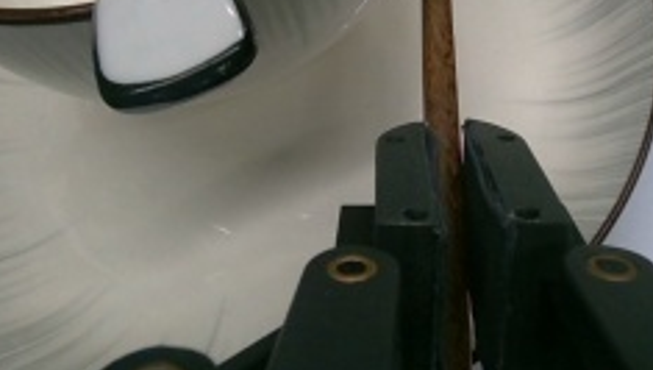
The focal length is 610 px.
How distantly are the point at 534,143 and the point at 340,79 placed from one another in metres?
0.051

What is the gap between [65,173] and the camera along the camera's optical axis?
0.158 metres

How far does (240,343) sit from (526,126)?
81 millimetres

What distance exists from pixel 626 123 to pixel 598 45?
0.026 meters

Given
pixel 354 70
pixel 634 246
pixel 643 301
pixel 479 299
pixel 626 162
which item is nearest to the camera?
pixel 643 301

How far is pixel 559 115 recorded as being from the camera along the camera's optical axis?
0.444 ft

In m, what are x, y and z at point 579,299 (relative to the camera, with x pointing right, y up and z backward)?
(0.027, -0.012, -0.063)

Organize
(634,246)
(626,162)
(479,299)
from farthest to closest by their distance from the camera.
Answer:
(634,246)
(626,162)
(479,299)

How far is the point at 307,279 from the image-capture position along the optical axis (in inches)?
2.68

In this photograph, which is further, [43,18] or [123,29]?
[43,18]

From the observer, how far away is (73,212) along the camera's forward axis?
15.3 cm

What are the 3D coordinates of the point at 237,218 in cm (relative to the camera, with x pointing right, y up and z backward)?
(-2.1, -0.8, -14.6)

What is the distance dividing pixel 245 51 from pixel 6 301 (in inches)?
3.89

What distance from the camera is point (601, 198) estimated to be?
111 millimetres

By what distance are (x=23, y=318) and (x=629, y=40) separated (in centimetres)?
14.2

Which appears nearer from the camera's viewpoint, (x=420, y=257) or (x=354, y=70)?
(x=420, y=257)

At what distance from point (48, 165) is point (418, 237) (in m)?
0.118

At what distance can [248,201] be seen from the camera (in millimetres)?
147

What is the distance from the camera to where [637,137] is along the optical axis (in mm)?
111

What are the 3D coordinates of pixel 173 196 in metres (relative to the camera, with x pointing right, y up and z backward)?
(-0.037, -0.002, -0.151)

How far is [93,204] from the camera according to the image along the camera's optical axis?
15.4cm

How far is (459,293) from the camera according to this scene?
0.084m

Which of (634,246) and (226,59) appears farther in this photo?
(634,246)
